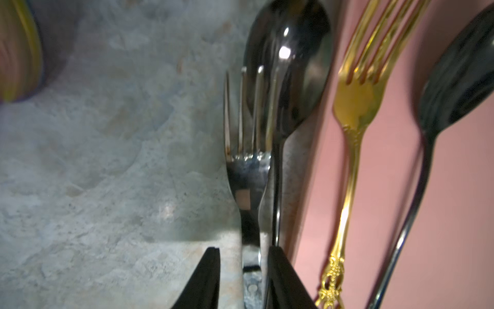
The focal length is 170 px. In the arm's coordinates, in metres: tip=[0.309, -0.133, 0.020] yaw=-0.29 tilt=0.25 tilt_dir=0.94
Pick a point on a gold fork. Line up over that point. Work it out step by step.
Gold fork: pixel (364, 73)
Going straight down, the gripper lands at: (244, 248)
Gap right in the image ≈ 0.058 m
Gap up in the image ≈ 0.087 m
Image right, in the arm's axes = (cos(yaw), sin(yaw)) = (cos(-0.29), sin(-0.29)) = (0.958, -0.286)
Image up, in the arm's axes = (-sin(yaw), cos(yaw)) = (0.286, 0.958)
Move = gap right · image right + gap up · image up = 0.058 · (0.958, -0.286) + 0.087 · (0.286, 0.958) = (0.080, 0.067) m
Target = tip + move = (0.309, -0.133) + (0.080, 0.067) = (0.389, -0.066) m
Length of the move = √(0.080² + 0.067²) = 0.104 m
Lined up before the move (within 0.02 m)? 0.104 ≥ 0.02, so no
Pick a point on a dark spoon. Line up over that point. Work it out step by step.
Dark spoon: pixel (441, 101)
Going straight down, the gripper lands at: (244, 248)
Gap right in the image ≈ 0.098 m
Gap up in the image ≈ 0.075 m
Image right, in the arm's axes = (cos(yaw), sin(yaw)) = (cos(-0.29), sin(-0.29)) = (0.958, -0.286)
Image up, in the arm's axes = (-sin(yaw), cos(yaw)) = (0.286, 0.958)
Move = gap right · image right + gap up · image up = 0.098 · (0.958, -0.286) + 0.075 · (0.286, 0.958) = (0.115, 0.044) m
Target = tip + move = (0.309, -0.133) + (0.115, 0.044) = (0.424, -0.089) m
Length of the move = √(0.115² + 0.044²) = 0.123 m
Lined up before the move (within 0.02 m)? 0.123 ≥ 0.02, so no
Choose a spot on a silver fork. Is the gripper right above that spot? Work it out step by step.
Silver fork: pixel (247, 164)
Going straight down, the gripper lands at: (244, 248)
Gap right in the image ≈ 0.002 m
Gap up in the image ≈ 0.047 m
Image right, in the arm's axes = (cos(yaw), sin(yaw)) = (cos(-0.29), sin(-0.29)) = (0.958, -0.286)
Image up, in the arm's axes = (-sin(yaw), cos(yaw)) = (0.286, 0.958)
Move = gap right · image right + gap up · image up = 0.002 · (0.958, -0.286) + 0.047 · (0.286, 0.958) = (0.015, 0.044) m
Target = tip + move = (0.309, -0.133) + (0.015, 0.044) = (0.324, -0.089) m
Length of the move = √(0.015² + 0.044²) = 0.046 m
Lined up (within 0.02 m)? 0.046 ≥ 0.02, so no
